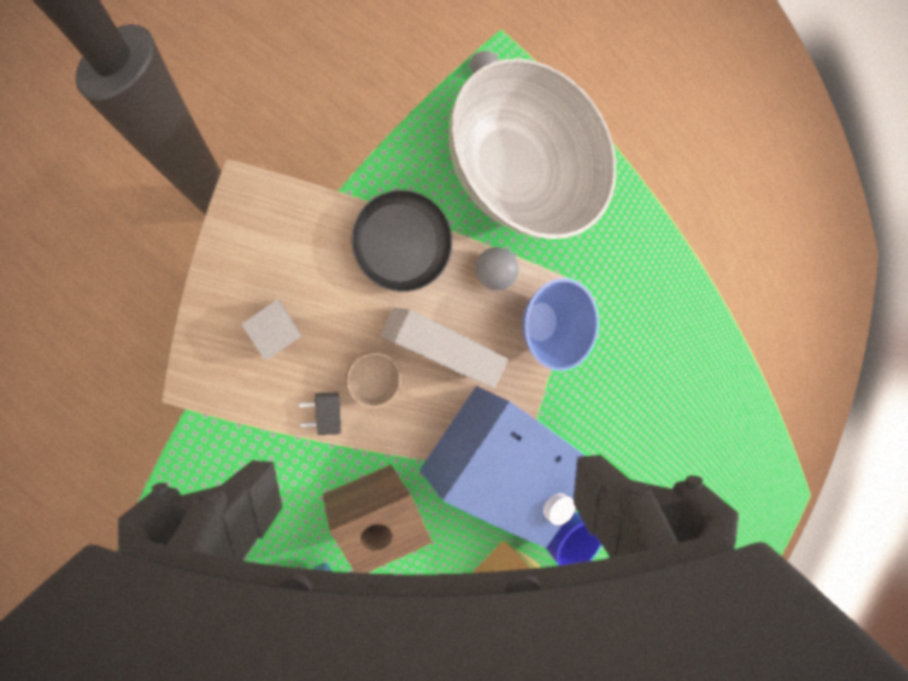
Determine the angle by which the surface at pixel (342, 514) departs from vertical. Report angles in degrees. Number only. 0
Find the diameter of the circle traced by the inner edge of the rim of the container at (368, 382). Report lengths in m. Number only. 0.046
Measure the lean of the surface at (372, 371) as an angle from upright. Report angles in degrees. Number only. 90
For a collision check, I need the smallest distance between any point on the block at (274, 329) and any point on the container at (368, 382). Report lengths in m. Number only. 0.052
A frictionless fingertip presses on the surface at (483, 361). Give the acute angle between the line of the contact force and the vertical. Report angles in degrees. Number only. 0
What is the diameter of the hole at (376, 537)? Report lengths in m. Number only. 0.029
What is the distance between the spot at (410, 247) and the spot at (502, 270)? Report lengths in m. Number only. 0.088
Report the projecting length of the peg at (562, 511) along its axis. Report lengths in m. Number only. 0.012
